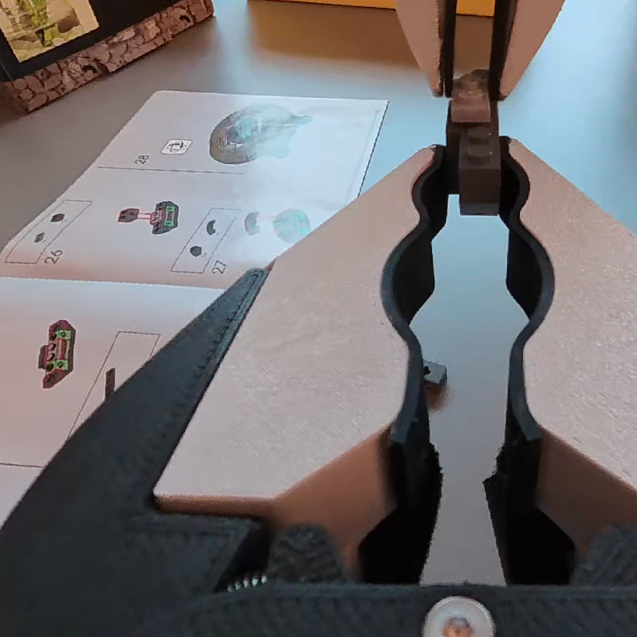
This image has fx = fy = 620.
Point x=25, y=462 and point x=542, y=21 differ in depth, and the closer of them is point x=542, y=21.
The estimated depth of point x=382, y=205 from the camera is 0.11m.
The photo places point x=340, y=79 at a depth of 0.47m.
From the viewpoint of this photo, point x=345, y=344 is 0.09m away.
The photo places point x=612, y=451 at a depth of 0.07m.
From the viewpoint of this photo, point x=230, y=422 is 0.08m away.
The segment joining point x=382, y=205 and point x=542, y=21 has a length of 0.05m.
